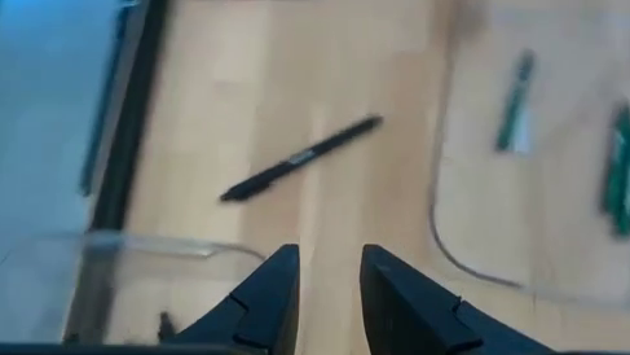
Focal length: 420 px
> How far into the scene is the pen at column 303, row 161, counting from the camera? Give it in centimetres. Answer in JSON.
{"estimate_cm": 34.6}
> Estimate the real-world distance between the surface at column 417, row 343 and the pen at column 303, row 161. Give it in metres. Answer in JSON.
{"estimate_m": 0.283}
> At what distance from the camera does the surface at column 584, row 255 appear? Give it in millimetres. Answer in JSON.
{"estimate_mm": 302}
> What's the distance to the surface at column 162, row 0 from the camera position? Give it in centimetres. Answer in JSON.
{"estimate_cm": 41.0}
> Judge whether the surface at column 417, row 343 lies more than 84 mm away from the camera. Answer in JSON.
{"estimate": false}
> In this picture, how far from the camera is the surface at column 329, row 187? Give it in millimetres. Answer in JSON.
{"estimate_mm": 339}
